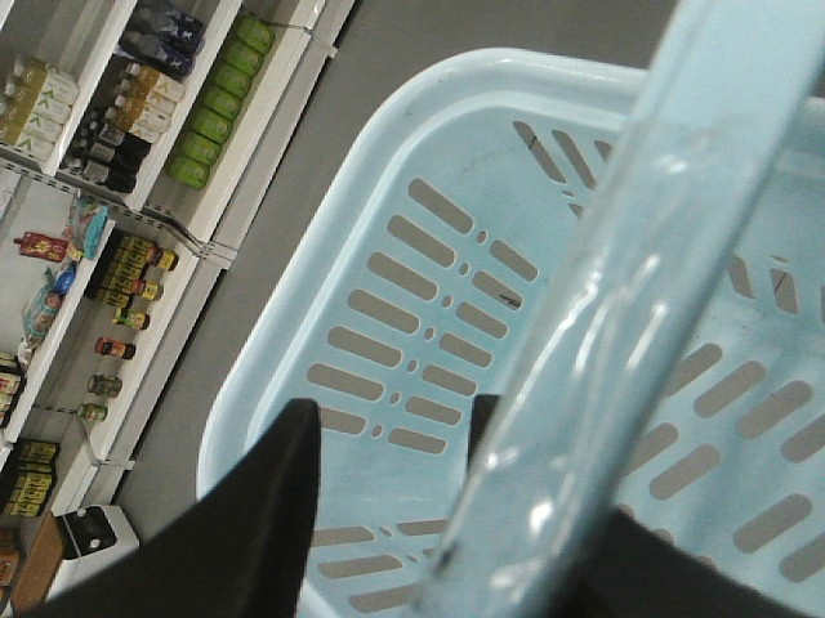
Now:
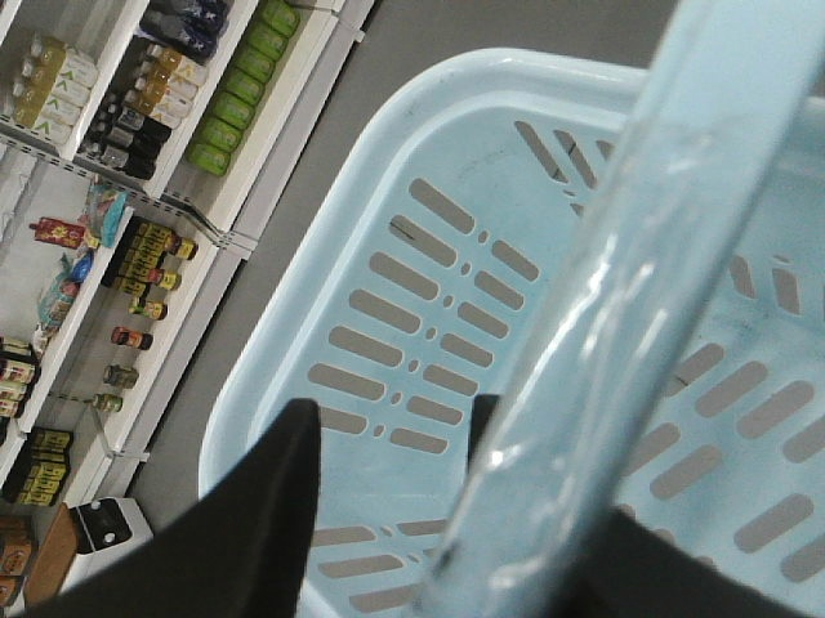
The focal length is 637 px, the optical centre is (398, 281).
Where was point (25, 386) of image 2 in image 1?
[10, 397]
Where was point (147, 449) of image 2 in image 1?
[132, 457]
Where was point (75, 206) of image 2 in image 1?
[58, 220]
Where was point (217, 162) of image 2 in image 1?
[196, 176]
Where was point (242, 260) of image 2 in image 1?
[223, 270]
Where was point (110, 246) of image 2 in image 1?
[92, 258]
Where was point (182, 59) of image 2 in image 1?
[160, 77]
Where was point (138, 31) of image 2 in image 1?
[117, 50]
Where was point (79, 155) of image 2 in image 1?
[61, 170]
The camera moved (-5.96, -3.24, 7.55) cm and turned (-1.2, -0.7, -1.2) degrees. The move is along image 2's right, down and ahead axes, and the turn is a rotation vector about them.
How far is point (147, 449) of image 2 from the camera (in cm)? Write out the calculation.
Match in image 1: (132, 457)
Lens distortion: small
Without the rotation = (132, 457) rotated by (1.2, 0.7, 1.2) degrees = (139, 436)
Disparity in y = 436 - 449 = -13 px
Pixels from centre = 436 - 281 = 155 px
Depth = (focal length · move down - pixels from centre · move ahead) / disparity = (637 · (-3.24) - 155 · 7.55) / (-13) = (-2063.88 - 1170.25) / (-13) = -3234.13 / (-13) = 248.8 cm
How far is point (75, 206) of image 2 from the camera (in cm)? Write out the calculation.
Match in image 1: (58, 220)
Lens distortion: small
Without the rotation = (58, 220) rotated by (1.2, 0.7, 1.2) degrees = (69, 200)
Disparity in x = 69 - 75 = -6 px, too small to triangulate
Estimated depth ≈ 240.8 cm
